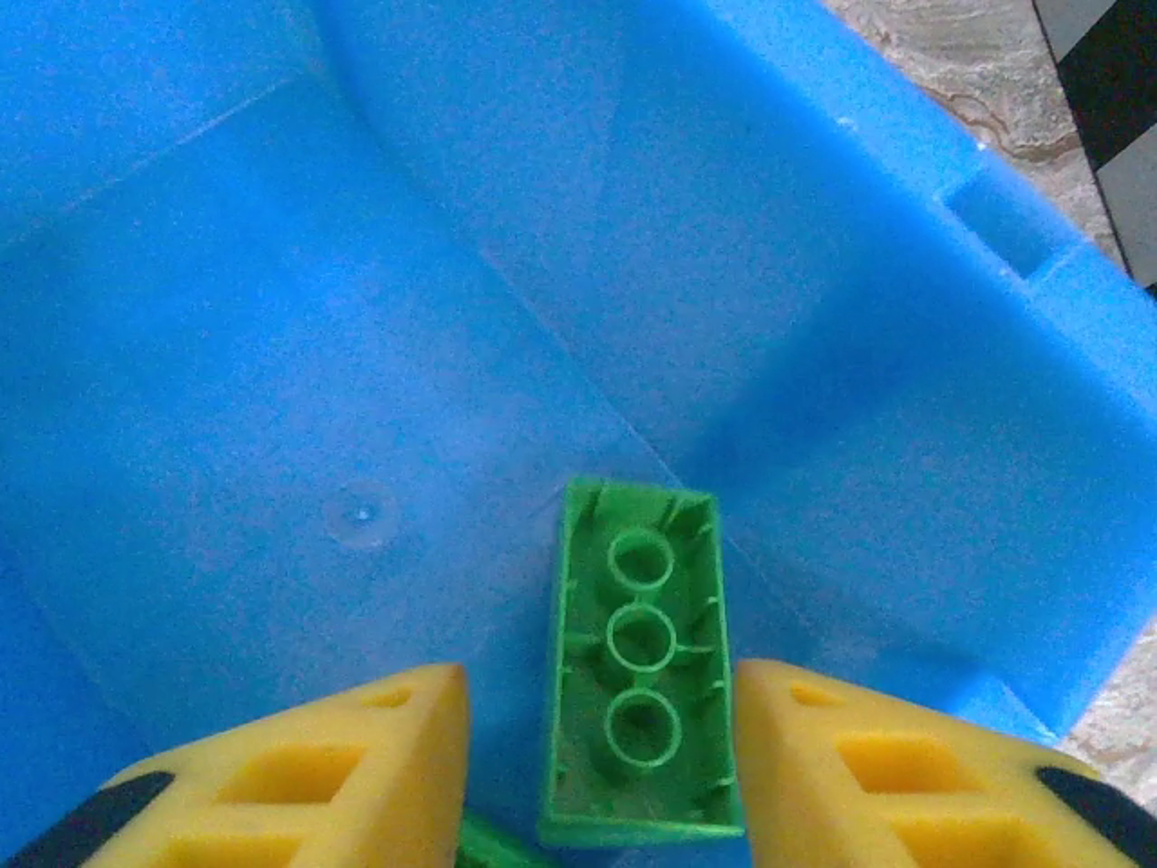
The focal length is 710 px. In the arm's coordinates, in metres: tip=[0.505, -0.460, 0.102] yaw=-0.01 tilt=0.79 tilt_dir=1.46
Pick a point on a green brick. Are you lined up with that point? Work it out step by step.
Green brick: pixel (640, 758)
Where the gripper would land if it went straight down: (580, 697)
Gap right in the image: about 0.009 m
Gap up in the image: about -0.010 m
Image right, in the arm's axes = (cos(yaw), sin(yaw)) = (cos(-0.01), sin(-0.01)) = (1.000, -0.010)
Image up, in the arm's axes = (-sin(yaw), cos(yaw)) = (0.010, 1.000)
Move = gap right * image right + gap up * image up = 0.009 * (1.000, -0.010) + (-0.010) * (0.010, 1.000) = (0.009, -0.010) m
Target = tip + move = (0.505, -0.460) + (0.009, -0.010) = (0.514, -0.470) m
Length of the move = sqrt(0.009^2 + (-0.010)^2) = 0.013 m
Lined up (within 0.02 m)? 0.013 < 0.02, so yes
